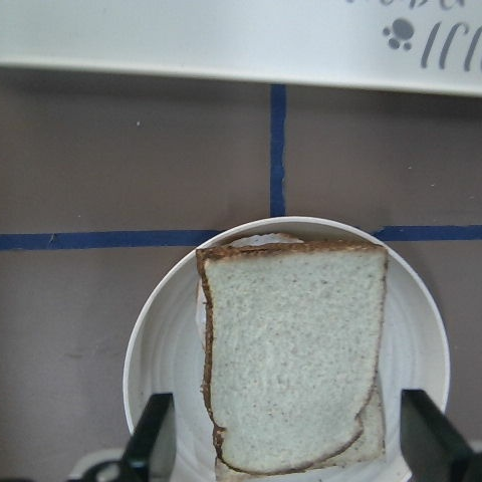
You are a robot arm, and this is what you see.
If the hand keeps moving straight where it points, how far until the fingertips are level with the bread at (289,352) in millimetres? Digits only. Answer: 94
How far is the bread at (289,352) laterally from where the fingertips are in millimetres? Digits only. Positive means right. Answer: +9
